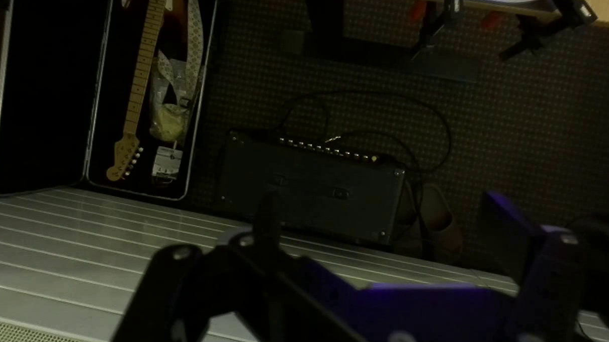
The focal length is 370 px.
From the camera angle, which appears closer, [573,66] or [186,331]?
[186,331]

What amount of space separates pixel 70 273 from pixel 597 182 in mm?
1516

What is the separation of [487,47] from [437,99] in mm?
231

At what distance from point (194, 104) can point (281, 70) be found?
315mm

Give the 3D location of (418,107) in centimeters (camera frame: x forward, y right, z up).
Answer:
(124.7, 38.7, 21.6)

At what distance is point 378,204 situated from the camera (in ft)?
3.14

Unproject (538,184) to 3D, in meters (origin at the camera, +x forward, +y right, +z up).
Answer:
(1.241, 0.798, -0.046)

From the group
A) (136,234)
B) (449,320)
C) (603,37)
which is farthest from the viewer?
(603,37)

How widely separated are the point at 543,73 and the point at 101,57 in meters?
1.45

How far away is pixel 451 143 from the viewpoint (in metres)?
1.25

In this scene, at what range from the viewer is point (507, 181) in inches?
49.15

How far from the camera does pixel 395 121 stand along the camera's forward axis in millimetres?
1257

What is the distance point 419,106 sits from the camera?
4.089 ft

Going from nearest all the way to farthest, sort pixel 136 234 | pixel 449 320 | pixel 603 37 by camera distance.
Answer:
pixel 449 320 → pixel 136 234 → pixel 603 37

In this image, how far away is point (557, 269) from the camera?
0.307 feet

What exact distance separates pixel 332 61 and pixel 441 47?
36.8 centimetres

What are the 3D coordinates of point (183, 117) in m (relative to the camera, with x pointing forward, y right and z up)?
(1.247, -0.407, 0.180)

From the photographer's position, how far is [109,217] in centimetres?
102.9

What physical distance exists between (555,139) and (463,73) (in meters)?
0.38

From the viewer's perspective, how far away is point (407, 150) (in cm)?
126.2

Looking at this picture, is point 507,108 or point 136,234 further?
point 507,108

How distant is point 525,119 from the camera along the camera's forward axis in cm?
122.2

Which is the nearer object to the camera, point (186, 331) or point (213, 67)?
point (186, 331)
